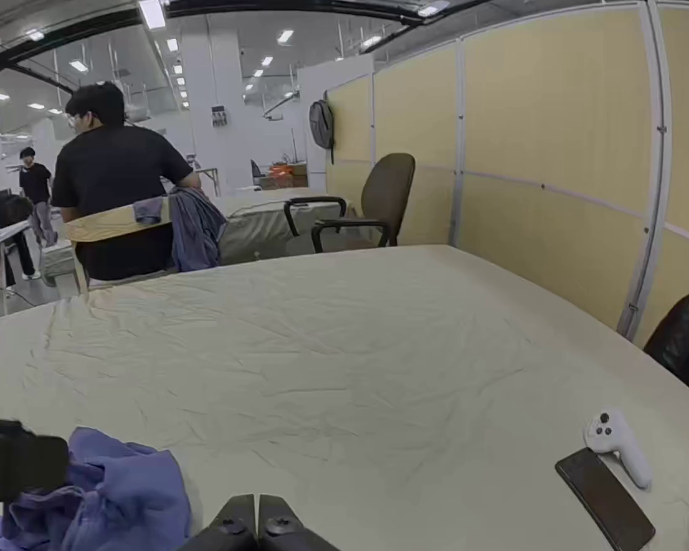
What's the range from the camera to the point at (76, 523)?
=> 17.3 centimetres
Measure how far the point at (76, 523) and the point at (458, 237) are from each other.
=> 178.3 centimetres
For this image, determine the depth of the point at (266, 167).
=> 694.9 centimetres
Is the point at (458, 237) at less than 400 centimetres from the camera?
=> yes
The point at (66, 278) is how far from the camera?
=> 173.9 centimetres
